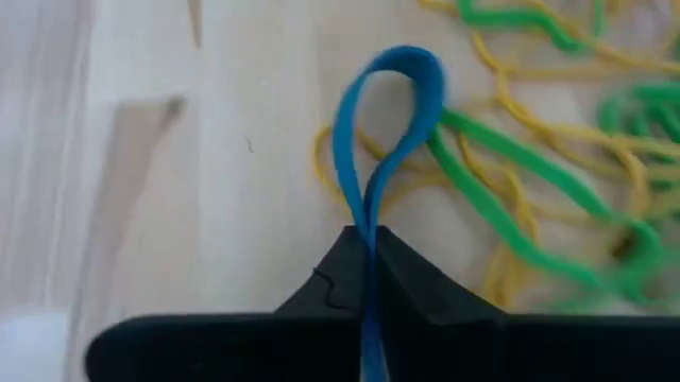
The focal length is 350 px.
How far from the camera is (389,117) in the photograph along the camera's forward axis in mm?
118

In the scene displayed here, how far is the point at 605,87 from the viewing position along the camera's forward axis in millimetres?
116

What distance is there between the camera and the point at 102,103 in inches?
4.97

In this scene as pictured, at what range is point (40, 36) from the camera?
0.134 m

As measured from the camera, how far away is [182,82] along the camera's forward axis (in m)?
0.126

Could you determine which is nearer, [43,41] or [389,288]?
[389,288]

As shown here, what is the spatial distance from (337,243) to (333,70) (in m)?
0.066

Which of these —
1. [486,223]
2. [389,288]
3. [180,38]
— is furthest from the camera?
[180,38]

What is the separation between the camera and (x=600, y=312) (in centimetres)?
10.1

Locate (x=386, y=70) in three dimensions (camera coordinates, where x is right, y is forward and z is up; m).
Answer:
(0.017, 0.121, 0.042)

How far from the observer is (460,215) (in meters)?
0.110

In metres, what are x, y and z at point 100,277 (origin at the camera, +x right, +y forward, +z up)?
(-0.079, 0.113, -0.029)

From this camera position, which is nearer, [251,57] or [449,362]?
[449,362]

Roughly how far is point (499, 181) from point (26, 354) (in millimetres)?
160

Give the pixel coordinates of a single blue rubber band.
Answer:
(384,117)

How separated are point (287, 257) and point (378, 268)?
0.112 ft

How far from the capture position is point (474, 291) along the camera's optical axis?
105mm

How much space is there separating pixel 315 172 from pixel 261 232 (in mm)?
26
